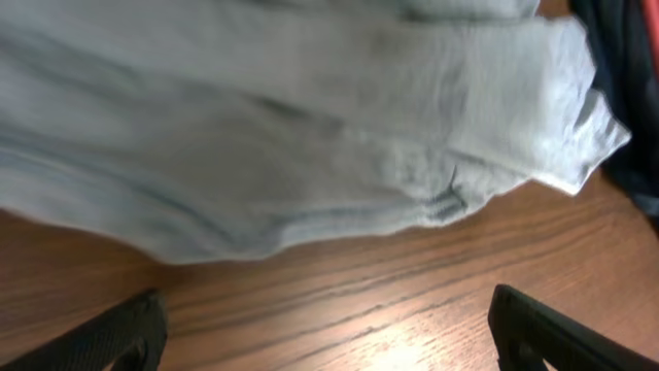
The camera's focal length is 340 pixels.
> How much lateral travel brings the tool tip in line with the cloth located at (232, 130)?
3.9cm to the left
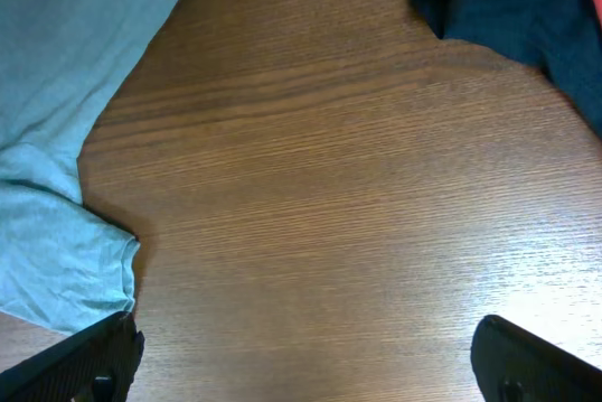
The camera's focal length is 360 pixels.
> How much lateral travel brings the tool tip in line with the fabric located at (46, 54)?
19.3cm to the left
